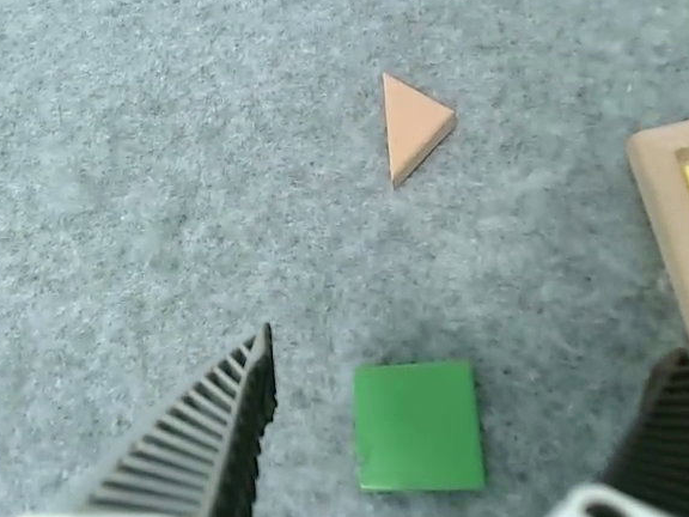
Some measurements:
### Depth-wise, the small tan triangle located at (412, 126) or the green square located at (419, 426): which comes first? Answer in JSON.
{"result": "green square"}

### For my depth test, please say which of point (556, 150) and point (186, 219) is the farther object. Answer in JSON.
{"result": "point (186, 219)"}

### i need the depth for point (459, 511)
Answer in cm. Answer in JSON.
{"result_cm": 15.0}

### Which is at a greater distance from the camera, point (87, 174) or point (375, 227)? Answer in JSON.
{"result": "point (87, 174)"}

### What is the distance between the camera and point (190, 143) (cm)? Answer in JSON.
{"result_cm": 22.0}

